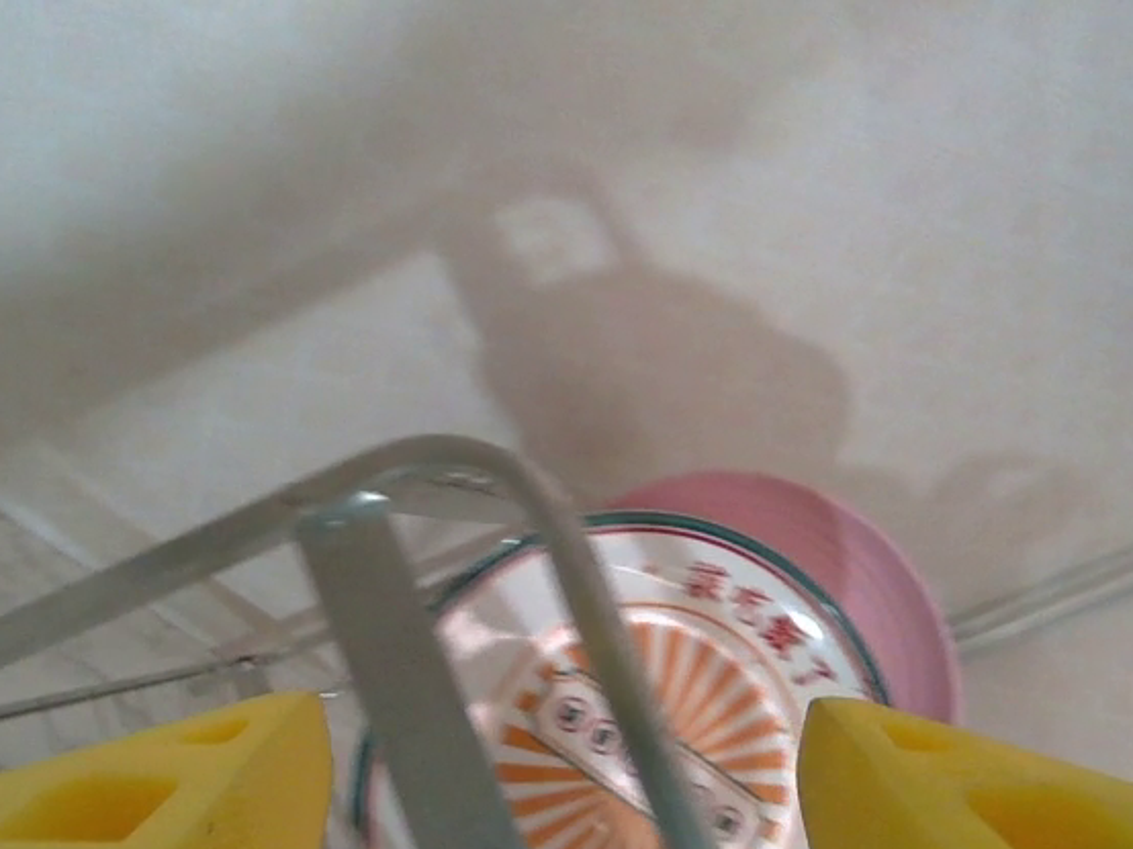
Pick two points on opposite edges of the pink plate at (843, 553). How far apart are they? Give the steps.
True size ~ 14.2 cm
Opposite edges: (685, 475), (957, 667)
Size in pixels = sqrt((957 - 685)**2 + (667 - 475)**2) = 333 px
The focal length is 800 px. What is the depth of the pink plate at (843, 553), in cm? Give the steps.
Depth = focal length * true size / size in pixels = 800 * 14.2 / 333 = 34.1 cm
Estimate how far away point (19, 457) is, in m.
0.51
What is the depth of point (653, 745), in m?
0.18
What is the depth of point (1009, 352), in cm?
57.5
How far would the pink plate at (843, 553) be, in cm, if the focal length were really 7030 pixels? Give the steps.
Depth = focal length * true size / size in pixels = 7030 * 14.2 / 333 = 299.8 cm
